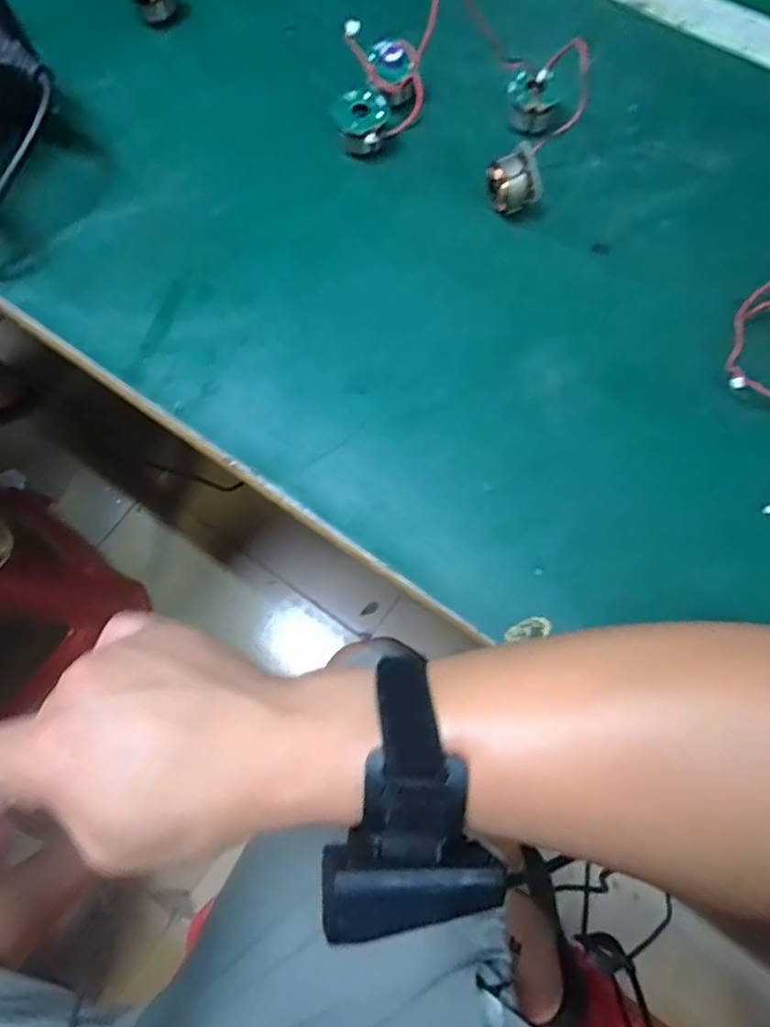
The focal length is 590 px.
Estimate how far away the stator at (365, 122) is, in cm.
35.6
